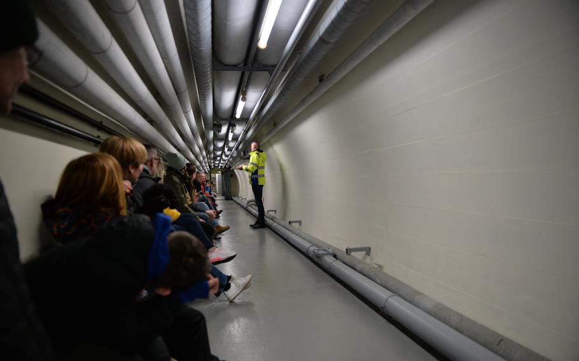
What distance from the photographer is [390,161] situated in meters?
2.13

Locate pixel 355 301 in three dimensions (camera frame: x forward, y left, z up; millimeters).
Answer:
(2105, -565, -1029)

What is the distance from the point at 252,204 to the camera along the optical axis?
8055mm

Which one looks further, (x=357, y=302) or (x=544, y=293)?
(x=357, y=302)

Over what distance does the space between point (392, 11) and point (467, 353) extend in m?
2.30

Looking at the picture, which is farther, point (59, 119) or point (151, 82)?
point (151, 82)

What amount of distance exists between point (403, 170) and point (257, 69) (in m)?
2.54

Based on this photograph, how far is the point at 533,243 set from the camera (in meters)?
1.18

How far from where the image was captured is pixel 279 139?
5.23 meters

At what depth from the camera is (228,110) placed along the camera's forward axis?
5688 millimetres

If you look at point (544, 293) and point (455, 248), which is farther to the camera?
point (455, 248)

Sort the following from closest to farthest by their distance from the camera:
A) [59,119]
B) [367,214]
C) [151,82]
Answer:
[59,119] → [367,214] → [151,82]

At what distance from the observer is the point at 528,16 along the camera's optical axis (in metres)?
1.16

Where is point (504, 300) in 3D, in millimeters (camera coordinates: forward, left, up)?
(1302, -1127, -630)

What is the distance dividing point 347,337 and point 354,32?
265 centimetres

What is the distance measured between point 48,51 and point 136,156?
631 millimetres

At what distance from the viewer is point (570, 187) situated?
41.5 inches

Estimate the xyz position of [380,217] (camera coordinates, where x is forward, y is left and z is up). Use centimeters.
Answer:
(232, -85, -34)

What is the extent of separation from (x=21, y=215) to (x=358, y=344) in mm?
1947

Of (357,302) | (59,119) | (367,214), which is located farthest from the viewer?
(367,214)

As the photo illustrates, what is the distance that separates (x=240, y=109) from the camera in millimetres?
5117

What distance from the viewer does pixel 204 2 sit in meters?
1.88

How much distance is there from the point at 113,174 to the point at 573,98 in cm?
202
